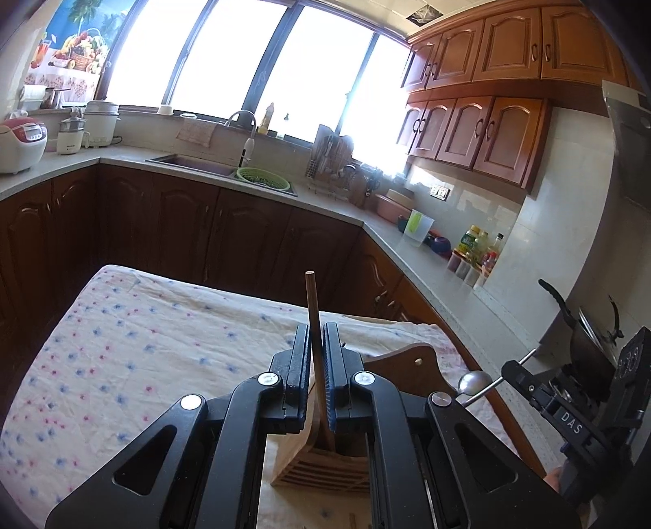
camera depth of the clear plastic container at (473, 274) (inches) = 35.6
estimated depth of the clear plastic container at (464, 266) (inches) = 37.6
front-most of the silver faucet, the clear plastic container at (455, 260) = clear plastic container
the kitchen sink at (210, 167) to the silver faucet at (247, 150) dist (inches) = 9.7
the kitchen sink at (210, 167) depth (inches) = 52.6
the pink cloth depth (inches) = 52.4
